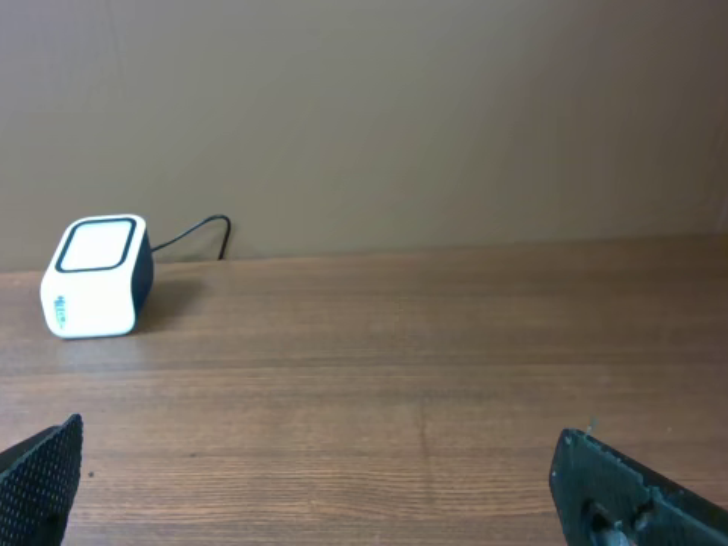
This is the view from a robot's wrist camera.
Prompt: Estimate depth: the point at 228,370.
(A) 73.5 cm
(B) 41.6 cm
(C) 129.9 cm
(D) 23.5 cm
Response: B

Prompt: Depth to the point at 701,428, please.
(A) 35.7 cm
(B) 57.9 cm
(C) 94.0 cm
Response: A

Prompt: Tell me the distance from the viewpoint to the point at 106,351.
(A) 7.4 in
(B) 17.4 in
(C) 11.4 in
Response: B

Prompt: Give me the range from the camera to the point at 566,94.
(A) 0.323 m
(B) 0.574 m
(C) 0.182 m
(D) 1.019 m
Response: B

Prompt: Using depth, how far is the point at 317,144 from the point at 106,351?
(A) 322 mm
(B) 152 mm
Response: A

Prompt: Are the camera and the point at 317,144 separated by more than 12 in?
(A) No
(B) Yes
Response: B

